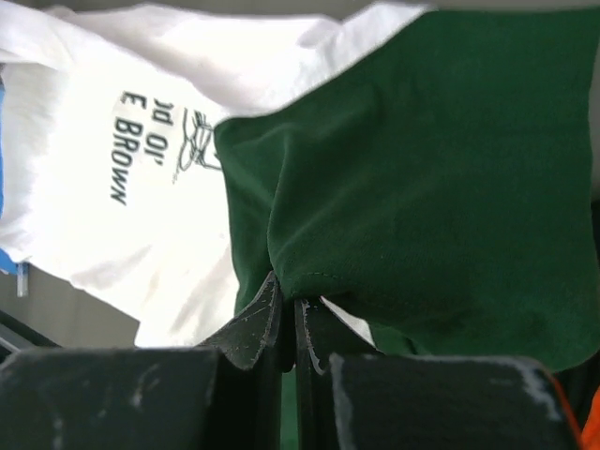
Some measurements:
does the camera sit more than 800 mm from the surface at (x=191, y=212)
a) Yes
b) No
b
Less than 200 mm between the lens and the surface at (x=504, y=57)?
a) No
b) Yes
a
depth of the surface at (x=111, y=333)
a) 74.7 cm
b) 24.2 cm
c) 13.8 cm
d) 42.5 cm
d
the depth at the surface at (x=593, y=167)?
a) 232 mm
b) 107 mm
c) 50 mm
a
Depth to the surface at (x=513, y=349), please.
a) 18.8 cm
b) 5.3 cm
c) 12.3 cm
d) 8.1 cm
a
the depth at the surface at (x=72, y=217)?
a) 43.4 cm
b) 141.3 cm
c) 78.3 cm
a
